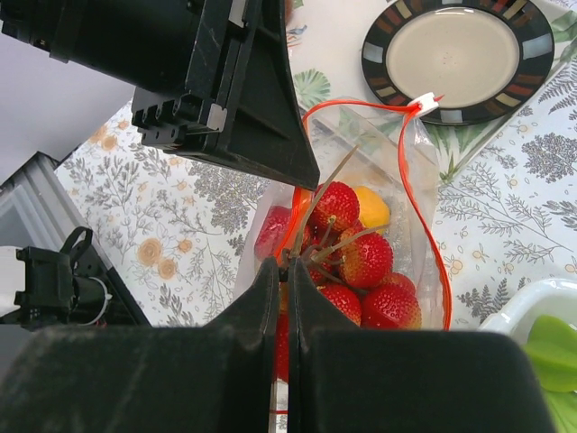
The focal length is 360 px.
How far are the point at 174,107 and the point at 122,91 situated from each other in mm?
596

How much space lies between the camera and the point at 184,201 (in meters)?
0.515

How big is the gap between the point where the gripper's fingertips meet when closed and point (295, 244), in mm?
44

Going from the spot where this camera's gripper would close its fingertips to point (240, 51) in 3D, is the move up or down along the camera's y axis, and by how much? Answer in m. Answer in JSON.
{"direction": "up", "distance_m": 0.087}

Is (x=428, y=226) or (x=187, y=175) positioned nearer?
(x=428, y=226)

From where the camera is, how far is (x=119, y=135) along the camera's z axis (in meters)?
0.590

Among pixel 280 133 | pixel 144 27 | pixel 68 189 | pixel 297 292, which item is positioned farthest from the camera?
pixel 68 189

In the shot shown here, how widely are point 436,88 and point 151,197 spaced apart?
0.424 metres

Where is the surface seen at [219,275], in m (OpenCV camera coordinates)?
(-0.091, 0.072, 0.463)

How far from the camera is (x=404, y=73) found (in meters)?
0.463

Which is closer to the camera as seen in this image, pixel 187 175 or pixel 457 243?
pixel 457 243

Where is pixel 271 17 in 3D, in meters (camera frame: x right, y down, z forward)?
(-0.008, -0.092, 0.160)

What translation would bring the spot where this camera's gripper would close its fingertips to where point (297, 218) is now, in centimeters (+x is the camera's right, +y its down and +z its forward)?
(0.6, -2.0, 5.6)

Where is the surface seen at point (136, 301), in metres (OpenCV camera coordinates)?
(-0.208, 0.111, 0.483)

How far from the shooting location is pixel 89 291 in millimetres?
454

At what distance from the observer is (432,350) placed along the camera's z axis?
0.032 m

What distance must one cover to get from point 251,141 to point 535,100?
42.4 centimetres

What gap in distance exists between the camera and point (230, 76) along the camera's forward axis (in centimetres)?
14.3

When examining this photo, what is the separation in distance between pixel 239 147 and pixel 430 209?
1.032ft

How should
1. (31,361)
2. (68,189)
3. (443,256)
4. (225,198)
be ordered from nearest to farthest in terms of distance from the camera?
1. (31,361)
2. (443,256)
3. (225,198)
4. (68,189)

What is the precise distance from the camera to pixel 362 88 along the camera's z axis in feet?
1.599

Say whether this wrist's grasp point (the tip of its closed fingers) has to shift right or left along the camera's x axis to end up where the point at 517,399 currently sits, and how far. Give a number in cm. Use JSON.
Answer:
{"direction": "right", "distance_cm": 2.1}

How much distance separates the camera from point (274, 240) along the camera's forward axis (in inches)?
8.05

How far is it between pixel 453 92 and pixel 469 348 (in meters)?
0.480

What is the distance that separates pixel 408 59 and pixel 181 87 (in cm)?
42.5

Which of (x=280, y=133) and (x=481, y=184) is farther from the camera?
(x=481, y=184)

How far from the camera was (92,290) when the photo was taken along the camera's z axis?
0.460 metres
